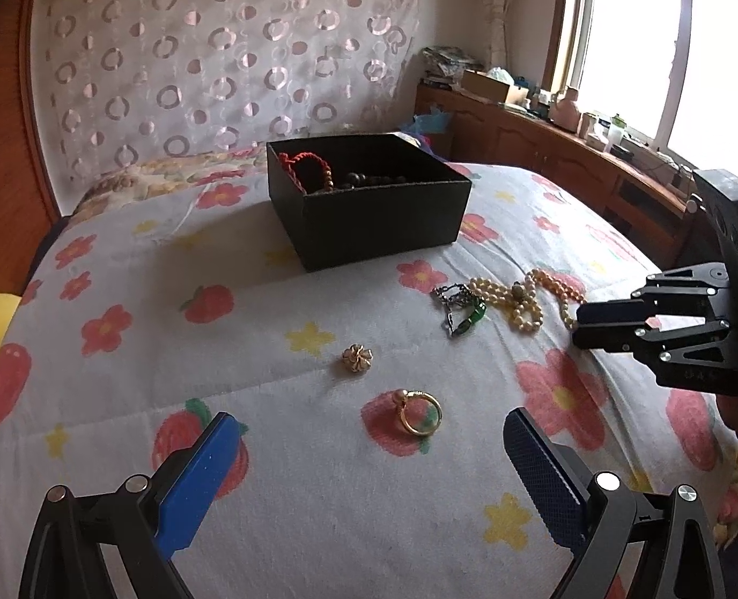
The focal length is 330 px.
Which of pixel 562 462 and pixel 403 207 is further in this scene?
pixel 403 207

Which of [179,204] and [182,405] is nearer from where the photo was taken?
[182,405]

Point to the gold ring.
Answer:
(419, 412)

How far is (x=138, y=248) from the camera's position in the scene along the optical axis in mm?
234

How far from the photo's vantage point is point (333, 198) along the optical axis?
18.9 centimetres

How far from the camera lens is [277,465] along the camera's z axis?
12.5 cm

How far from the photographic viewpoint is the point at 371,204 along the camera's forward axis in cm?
20.4

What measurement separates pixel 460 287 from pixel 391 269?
49 millimetres

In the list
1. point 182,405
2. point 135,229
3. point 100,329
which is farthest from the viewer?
point 135,229

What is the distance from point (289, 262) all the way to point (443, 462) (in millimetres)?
165

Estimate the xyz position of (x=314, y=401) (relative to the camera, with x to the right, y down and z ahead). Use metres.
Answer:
(-0.026, 0.048, 0.151)

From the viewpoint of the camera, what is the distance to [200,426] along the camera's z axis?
0.13 metres

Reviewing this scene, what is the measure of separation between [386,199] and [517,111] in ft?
5.69

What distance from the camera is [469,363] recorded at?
0.17 metres

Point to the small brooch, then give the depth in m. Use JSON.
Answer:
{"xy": [357, 358], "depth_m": 0.166}

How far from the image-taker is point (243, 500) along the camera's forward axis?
0.11m

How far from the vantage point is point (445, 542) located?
0.10 meters

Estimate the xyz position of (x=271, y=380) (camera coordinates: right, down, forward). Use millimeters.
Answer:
(-49, 40, 157)
